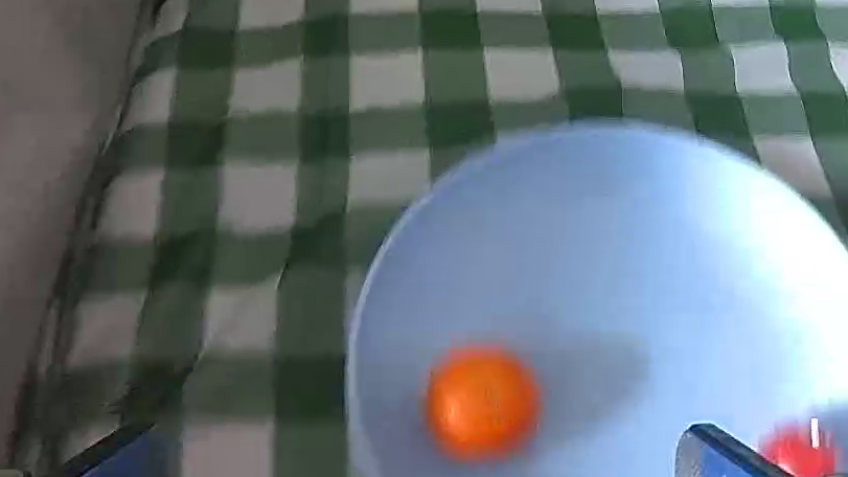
What depth does the camera see the blue plate at pixel x=667, y=287 at?
28.9 centimeters.
will need to grip the orange fruit at pixel x=481, y=391, how wide is it
3.7 centimeters.
How far is the orange fruit at pixel x=481, y=391 from where the picture was taken?
24.2 centimeters.
